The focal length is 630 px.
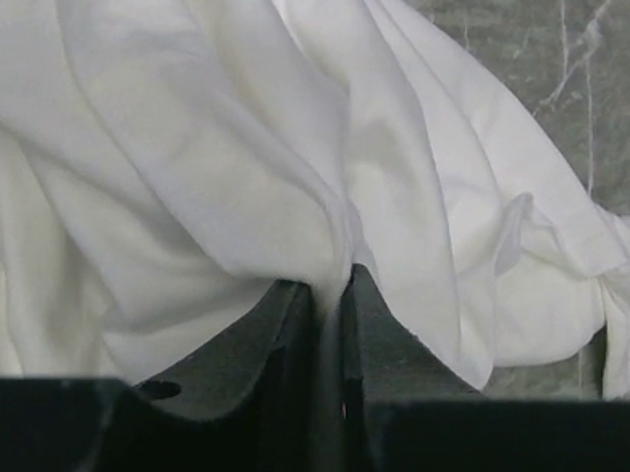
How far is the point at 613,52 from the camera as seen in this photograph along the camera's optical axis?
40.4 centimetres

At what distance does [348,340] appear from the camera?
10.2 cm

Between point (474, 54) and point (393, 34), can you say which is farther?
point (474, 54)

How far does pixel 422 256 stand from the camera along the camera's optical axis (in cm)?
20.5

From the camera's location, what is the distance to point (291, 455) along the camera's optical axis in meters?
0.093

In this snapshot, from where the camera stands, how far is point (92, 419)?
35mm

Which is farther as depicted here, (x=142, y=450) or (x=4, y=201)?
(x=4, y=201)

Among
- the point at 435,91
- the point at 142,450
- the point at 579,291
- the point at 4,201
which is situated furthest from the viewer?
the point at 579,291

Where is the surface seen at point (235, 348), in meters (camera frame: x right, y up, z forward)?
(-0.011, -0.016, 0.094)

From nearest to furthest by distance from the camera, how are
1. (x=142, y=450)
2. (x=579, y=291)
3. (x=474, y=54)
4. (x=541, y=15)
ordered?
(x=142, y=450) → (x=579, y=291) → (x=474, y=54) → (x=541, y=15)

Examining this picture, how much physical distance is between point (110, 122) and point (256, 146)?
3.8 centimetres

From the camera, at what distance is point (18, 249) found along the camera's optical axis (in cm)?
21.2

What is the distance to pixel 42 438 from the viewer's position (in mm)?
34

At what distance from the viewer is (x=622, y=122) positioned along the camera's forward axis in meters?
0.394

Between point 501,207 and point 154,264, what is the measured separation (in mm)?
176

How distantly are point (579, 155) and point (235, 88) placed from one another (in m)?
0.267

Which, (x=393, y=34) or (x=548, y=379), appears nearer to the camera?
(x=393, y=34)

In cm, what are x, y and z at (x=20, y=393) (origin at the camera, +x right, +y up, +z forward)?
(-1.6, -0.8, 3.5)

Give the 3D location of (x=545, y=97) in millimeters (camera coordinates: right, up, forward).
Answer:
(138, 83, 368)

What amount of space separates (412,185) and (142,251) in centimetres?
8.8

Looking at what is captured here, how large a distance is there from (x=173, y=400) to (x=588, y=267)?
27.9 cm

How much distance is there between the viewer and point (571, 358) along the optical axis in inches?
13.24

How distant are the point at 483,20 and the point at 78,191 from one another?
269 millimetres
